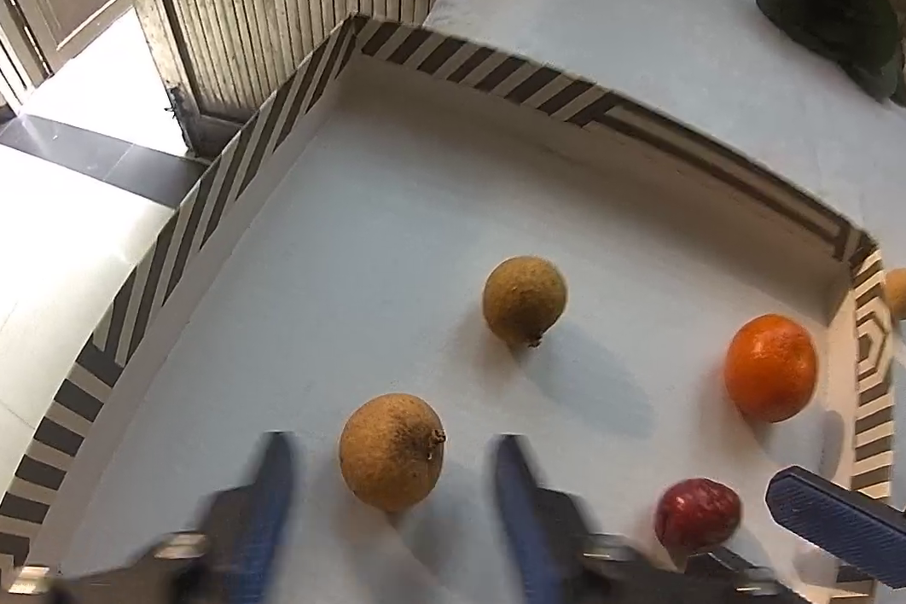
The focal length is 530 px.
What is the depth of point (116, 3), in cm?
147.8
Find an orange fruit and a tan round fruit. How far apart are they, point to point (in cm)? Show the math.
Orange fruit: pixel (769, 362), depth: about 12.7 cm
Tan round fruit: pixel (390, 450), depth: about 11.7 cm
Difference in the image plane: about 11.4 cm
Depth difference = 12.7 - 11.7 = 1.0 cm
Straight-line distance = sqrt(difference in the image plane^2 + depth difference^2) = sqrt(11.4^2 + 1.0^2) = 11.4 cm
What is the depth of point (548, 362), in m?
0.153
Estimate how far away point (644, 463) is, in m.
0.140
